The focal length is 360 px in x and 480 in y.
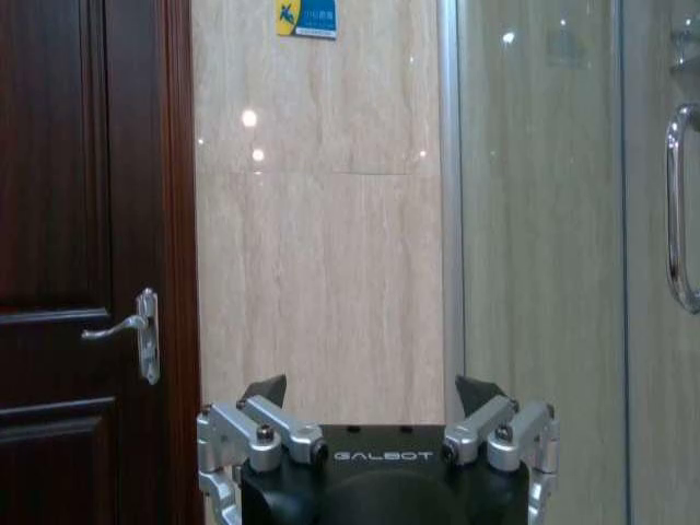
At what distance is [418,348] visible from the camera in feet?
2.564

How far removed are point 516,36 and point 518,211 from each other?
0.274 m

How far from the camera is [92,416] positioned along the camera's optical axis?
2.409ft

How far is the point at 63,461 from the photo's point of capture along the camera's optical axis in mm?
724

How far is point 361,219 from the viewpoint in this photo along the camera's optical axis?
753 millimetres

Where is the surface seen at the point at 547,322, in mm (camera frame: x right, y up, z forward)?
(299, -65, 536)

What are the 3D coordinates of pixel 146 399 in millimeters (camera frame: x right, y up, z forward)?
(-437, -215, 752)

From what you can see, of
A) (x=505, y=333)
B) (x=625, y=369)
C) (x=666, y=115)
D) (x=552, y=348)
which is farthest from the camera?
(x=505, y=333)

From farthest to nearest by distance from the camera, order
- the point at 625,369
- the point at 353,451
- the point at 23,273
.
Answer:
the point at 23,273
the point at 625,369
the point at 353,451

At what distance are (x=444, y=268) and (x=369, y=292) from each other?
17.6 centimetres

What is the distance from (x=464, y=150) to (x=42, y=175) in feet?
2.853

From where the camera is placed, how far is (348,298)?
746 millimetres

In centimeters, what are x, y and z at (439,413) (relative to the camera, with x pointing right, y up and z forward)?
(19.9, -25.2, 79.8)

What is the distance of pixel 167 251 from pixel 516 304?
630 mm

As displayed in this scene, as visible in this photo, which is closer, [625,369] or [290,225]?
[625,369]

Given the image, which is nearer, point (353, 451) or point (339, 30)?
point (353, 451)

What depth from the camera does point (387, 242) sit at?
76.5 centimetres

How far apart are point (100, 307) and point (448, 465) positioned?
82.5cm

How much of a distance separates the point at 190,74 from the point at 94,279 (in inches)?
14.85

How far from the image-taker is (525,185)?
0.600 m

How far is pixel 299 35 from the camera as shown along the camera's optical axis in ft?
2.380

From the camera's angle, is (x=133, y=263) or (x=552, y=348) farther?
(x=133, y=263)

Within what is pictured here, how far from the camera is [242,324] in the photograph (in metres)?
0.700
